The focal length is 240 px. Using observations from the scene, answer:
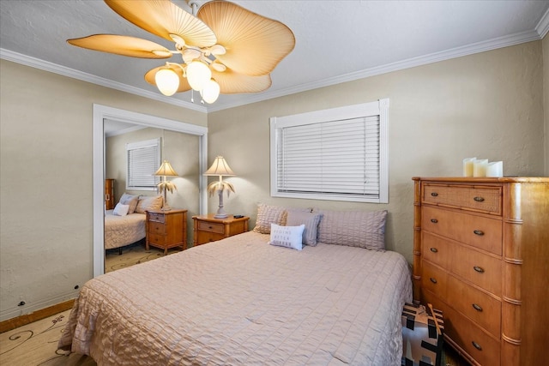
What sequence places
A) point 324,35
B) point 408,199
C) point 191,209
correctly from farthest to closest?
point 191,209 > point 408,199 > point 324,35

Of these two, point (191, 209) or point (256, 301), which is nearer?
point (256, 301)

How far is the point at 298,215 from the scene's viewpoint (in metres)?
2.54

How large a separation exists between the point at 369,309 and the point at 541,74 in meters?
2.27

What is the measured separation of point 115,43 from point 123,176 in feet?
7.74

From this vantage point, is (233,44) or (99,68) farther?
(99,68)

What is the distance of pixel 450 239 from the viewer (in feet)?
5.59

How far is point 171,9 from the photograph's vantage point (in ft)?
3.11

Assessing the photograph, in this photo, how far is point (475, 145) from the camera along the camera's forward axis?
6.70 feet

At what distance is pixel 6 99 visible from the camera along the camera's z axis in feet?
6.95

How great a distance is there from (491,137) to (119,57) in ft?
11.1

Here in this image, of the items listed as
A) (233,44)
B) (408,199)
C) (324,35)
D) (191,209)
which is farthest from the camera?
(191,209)

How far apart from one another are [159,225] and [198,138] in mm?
1505

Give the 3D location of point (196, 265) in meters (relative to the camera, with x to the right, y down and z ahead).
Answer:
(-0.60, 0.64, 1.82)

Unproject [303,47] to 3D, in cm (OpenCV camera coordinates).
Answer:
(25, -118, 206)

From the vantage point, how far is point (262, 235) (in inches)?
110

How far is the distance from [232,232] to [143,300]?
1769mm

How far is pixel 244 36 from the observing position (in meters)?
1.15

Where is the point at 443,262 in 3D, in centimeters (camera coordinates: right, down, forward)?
(126, 60, 177)

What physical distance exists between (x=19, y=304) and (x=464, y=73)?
15.0 ft

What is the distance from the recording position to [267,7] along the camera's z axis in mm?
1581

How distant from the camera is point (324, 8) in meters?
1.58

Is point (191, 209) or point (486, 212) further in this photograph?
point (191, 209)
